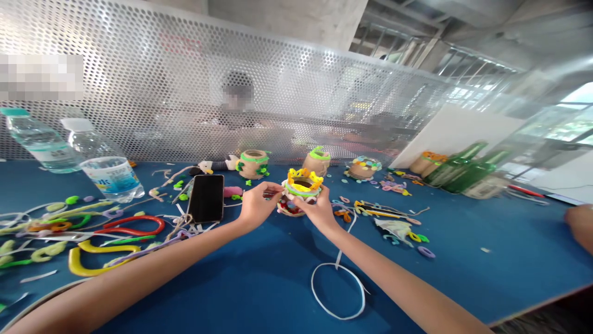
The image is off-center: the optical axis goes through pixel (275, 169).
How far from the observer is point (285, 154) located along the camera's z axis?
0.72m

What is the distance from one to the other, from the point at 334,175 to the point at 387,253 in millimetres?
376

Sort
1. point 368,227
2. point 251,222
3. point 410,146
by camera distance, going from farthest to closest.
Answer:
point 410,146 → point 368,227 → point 251,222

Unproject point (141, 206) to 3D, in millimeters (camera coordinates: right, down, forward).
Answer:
(-318, 116, 350)

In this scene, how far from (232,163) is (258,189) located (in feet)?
0.95

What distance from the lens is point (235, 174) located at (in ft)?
1.73

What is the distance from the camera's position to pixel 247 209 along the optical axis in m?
0.27

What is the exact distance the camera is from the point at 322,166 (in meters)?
0.53

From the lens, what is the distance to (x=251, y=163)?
457 millimetres

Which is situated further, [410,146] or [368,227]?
[410,146]

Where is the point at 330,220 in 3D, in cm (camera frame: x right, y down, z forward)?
(10.4, 12.7, 27.8)

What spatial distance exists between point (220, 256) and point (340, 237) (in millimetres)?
221

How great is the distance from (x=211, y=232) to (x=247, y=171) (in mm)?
278

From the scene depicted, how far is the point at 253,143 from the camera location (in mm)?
704

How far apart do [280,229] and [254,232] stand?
5.9 centimetres

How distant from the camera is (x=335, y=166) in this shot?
2.419 ft

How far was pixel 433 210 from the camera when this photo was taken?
502mm

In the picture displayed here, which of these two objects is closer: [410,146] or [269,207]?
[269,207]

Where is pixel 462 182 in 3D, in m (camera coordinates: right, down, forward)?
(0.803, 0.076, 0.627)

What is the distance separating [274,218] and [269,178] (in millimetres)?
225

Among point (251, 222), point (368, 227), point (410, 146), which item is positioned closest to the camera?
point (251, 222)

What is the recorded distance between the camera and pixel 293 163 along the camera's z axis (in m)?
0.71
